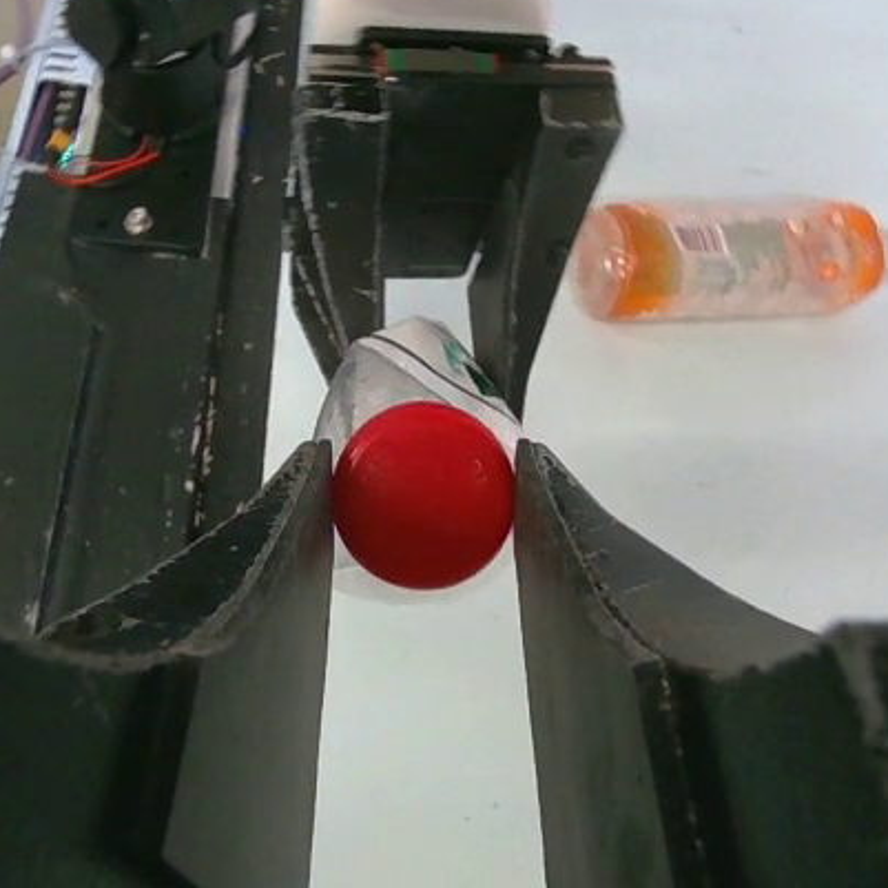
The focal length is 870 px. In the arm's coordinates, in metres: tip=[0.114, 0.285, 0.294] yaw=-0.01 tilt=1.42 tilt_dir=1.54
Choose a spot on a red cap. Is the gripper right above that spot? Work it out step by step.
Red cap: at (426, 483)
Going straight down, the gripper lands at: (425, 459)
Error right in the picture ≈ -0.001 m
Error up in the picture ≈ -0.007 m
Picture right, in the arm's axes = (cos(yaw), sin(yaw)) = (cos(-0.01), sin(-0.01)) = (1.000, -0.010)
Picture up, in the arm's axes = (-sin(yaw), cos(yaw)) = (0.010, 1.000)
Move = error right · picture right + error up · picture up = -0.001 · (1.000, -0.010) + (-0.007) · (0.010, 1.000) = (-0.001, -0.007) m
Target = tip + move = (0.114, 0.285) + (-0.001, -0.007) = (0.113, 0.278) m
Distance to move = √((-0.001)² + (-0.007)²) = 0.007 m
Lined up (within 0.02 m)? 0.007 < 0.02, so yes
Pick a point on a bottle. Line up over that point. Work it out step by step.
Bottle: at (736, 257)
Going straight down, the gripper lands at: (425, 459)
Error right in the picture ≈ 0.211 m
Error up in the picture ≈ 0.233 m
Picture right, in the arm's axes = (cos(yaw), sin(yaw)) = (cos(-0.01), sin(-0.01)) = (1.000, -0.010)
Picture up, in the arm's axes = (-sin(yaw), cos(yaw)) = (0.010, 1.000)
Move = error right · picture right + error up · picture up = 0.211 · (1.000, -0.010) + 0.233 · (0.010, 1.000) = (0.213, 0.231) m
Target = tip + move = (0.114, 0.285) + (0.213, 0.231) = (0.327, 0.516) m
Distance to move = √(0.213² + 0.231²) = 0.314 m
Already lined up (within 0.02 m)? 0.314 ≥ 0.02, so no
